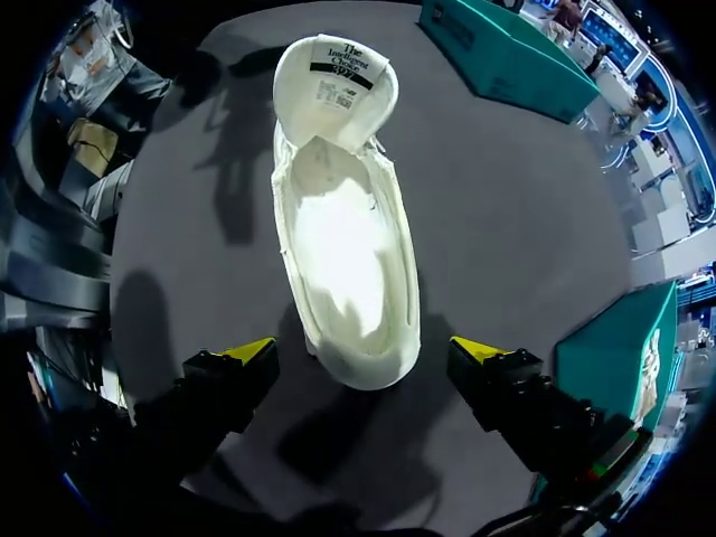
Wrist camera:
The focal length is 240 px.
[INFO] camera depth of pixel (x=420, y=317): 22.0 cm
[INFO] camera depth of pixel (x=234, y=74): 29.2 cm
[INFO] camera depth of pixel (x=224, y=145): 25.0 cm
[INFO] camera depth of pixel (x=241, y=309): 20.8 cm
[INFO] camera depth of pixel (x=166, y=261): 21.1 cm
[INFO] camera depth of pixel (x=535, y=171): 27.7 cm
